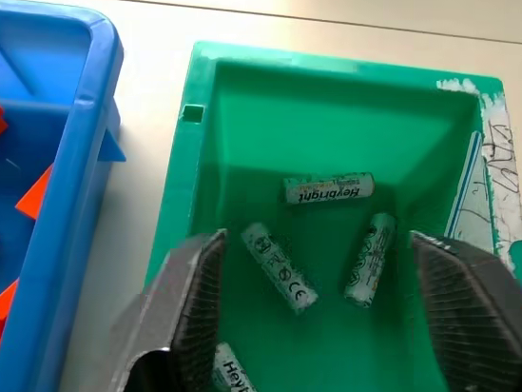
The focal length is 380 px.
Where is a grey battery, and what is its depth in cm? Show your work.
Pixel: (313, 188)
Endpoints: (285, 191), (374, 183)
Span in the image = sqrt((374 - 285)**2 + (191 - 183)**2) = 89 px
Actual span ~ 5.3 cm
Distance = focal length * actual span / span in the image = 380 * 5.3 / 89 = 22.6 cm
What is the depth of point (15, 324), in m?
0.114
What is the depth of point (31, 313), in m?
0.116
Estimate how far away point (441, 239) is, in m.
0.088
